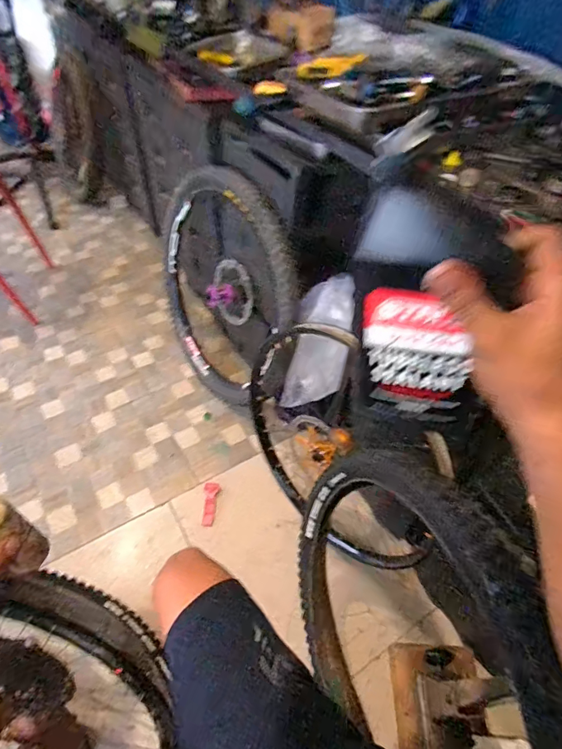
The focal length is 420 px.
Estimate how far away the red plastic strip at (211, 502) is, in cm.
119.1
